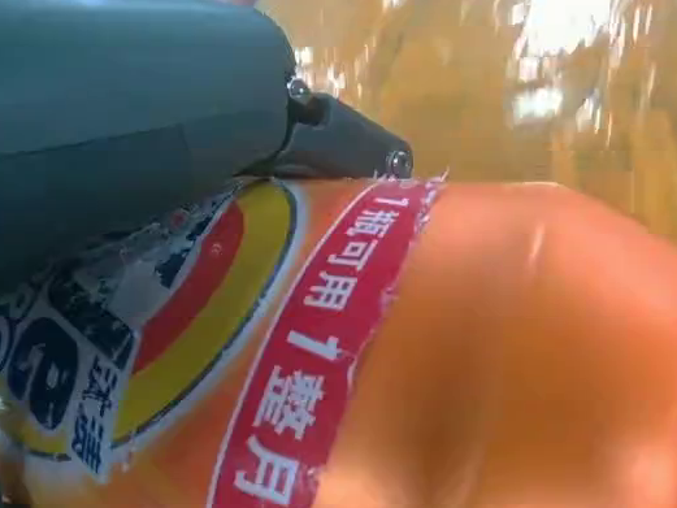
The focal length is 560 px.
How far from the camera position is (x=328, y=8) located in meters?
0.313

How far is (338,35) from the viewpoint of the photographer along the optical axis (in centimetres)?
29.0

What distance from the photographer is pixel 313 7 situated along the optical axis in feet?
1.055

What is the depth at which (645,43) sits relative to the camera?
0.572ft
